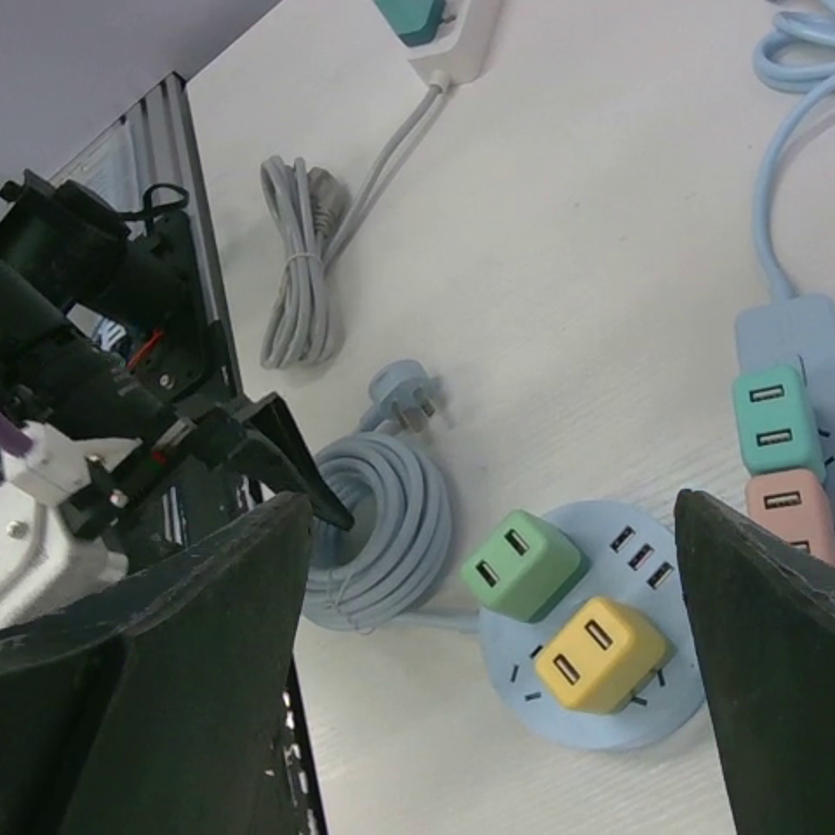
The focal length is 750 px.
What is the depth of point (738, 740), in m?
0.111
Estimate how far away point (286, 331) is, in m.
0.527
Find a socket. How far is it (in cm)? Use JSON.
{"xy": [611, 529], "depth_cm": 34.3}
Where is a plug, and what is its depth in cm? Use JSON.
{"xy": [601, 656], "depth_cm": 27.4}
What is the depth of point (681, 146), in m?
0.433
